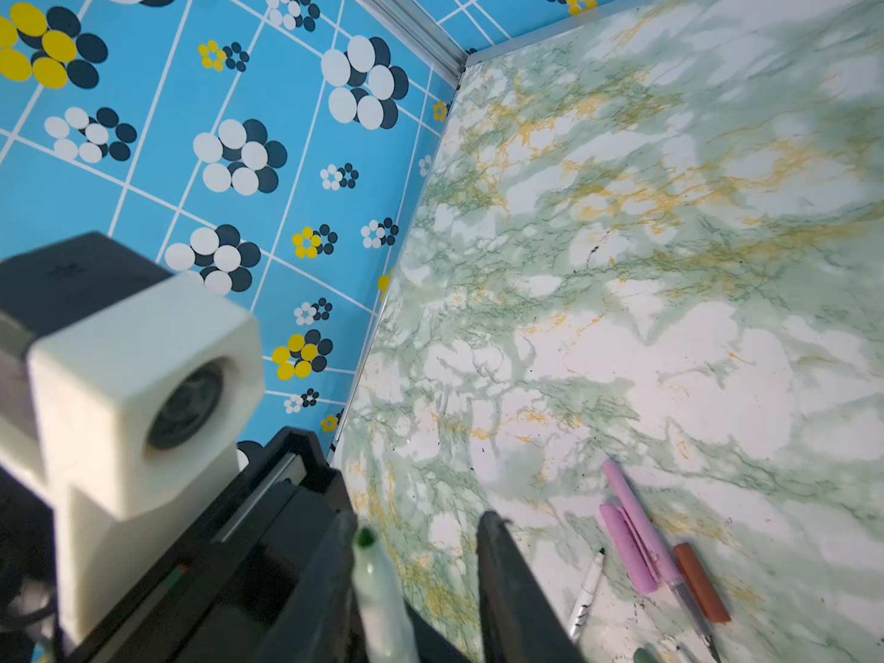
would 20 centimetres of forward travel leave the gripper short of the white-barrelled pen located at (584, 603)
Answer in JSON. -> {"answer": false}
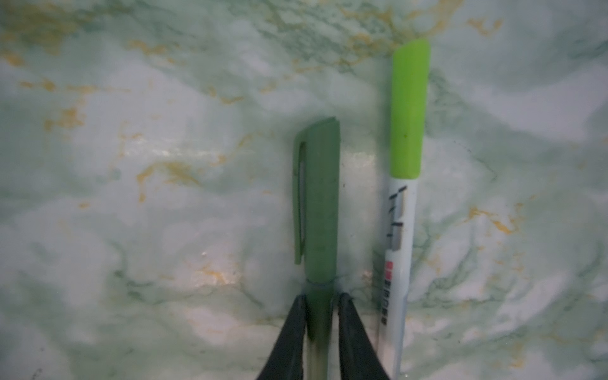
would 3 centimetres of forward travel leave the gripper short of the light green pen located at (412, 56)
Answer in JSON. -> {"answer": false}
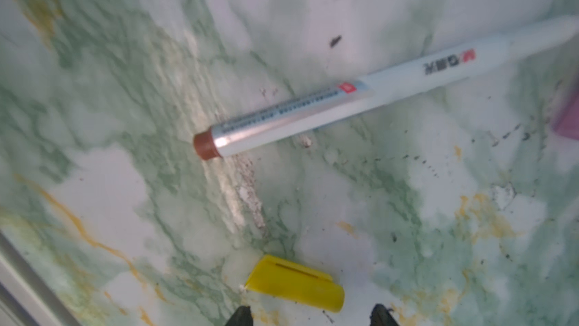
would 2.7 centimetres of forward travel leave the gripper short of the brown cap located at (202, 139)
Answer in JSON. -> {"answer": false}
